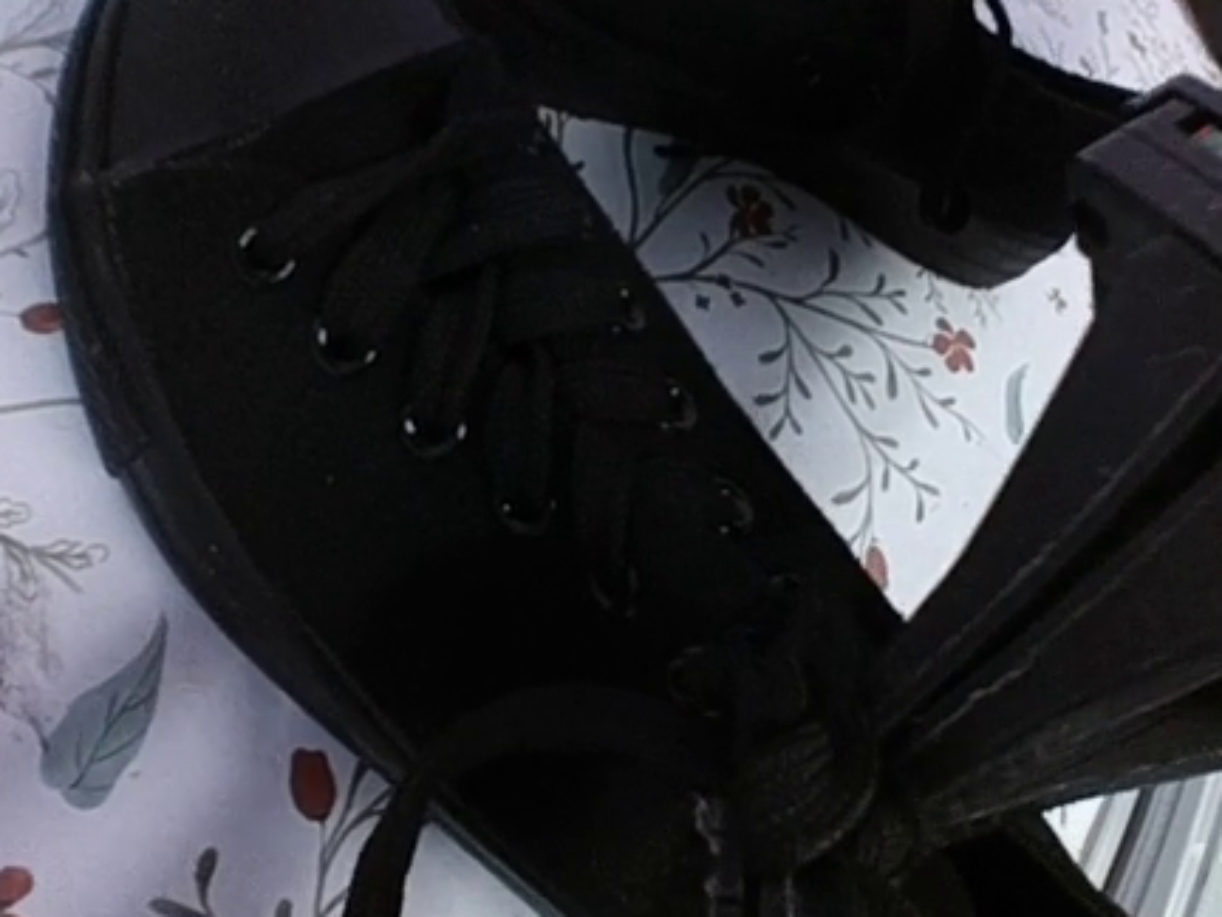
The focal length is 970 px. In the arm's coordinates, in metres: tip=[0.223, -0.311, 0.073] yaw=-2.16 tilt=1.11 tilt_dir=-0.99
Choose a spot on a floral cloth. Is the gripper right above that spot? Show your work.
Floral cloth: pixel (108, 833)
Spot straight below the gripper: (613, 830)
Error right in the picture ≈ -0.062 m
Error up in the picture ≈ -0.010 m
Picture right, in the arm's axes = (cos(yaw), sin(yaw)) = (cos(-2.16), sin(-2.16)) = (-0.556, -0.831)
Picture up, in the arm's axes = (-sin(yaw), cos(yaw)) = (0.831, -0.556)
Move = error right × picture right + error up × picture up = -0.062 × (-0.556, -0.831) + (-0.010) × (0.831, -0.556) = (0.026, 0.057) m
New position = tip + move = (0.223, -0.311) + (0.026, 0.057) = (0.249, -0.254) m
Distance to move = √(0.026² + 0.057²) = 0.063 m
Lined up (within 0.02 m)? 0.063 ≥ 0.02, so no
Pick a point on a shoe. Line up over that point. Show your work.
Shoe: pixel (799, 35)
Spot straight below the gripper: (613, 830)
Error right in the picture ≈ 0.030 m
Error up in the picture ≈ 0.158 m
Picture right, in the arm's axes = (cos(yaw), sin(yaw)) = (cos(-2.16), sin(-2.16)) = (-0.556, -0.831)
Picture up, in the arm's axes = (-sin(yaw), cos(yaw)) = (0.831, -0.556)
Move = error right × picture right + error up × picture up = 0.030 × (-0.556, -0.831) + 0.158 × (0.831, -0.556) = (0.115, -0.113) m
New position = tip + move = (0.223, -0.311) + (0.115, -0.113) = (0.338, -0.424) m
Distance to move = √(0.115² + (-0.113)²) = 0.161 m
Lined up to begin with (within 0.02 m)? 0.161 ≥ 0.02, so no
